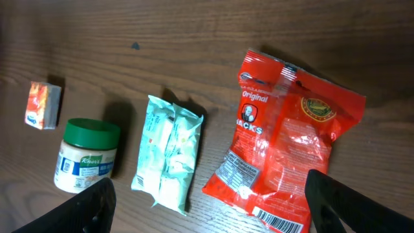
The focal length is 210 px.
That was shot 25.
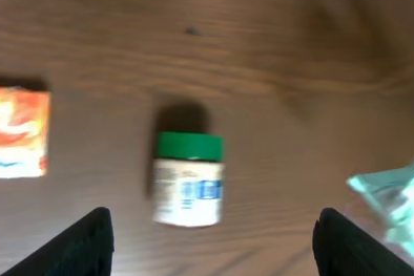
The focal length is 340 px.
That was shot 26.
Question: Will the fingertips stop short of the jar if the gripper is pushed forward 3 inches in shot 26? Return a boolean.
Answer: True

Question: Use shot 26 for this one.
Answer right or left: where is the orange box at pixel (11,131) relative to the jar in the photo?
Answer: left

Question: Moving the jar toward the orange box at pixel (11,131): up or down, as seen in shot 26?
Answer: up

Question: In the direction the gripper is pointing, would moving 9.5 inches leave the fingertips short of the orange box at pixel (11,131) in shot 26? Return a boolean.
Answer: False

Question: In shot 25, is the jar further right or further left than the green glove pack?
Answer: left

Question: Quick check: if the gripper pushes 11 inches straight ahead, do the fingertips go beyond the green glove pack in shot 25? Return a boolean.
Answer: True

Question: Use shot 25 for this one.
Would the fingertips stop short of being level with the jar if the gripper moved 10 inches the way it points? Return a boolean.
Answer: False

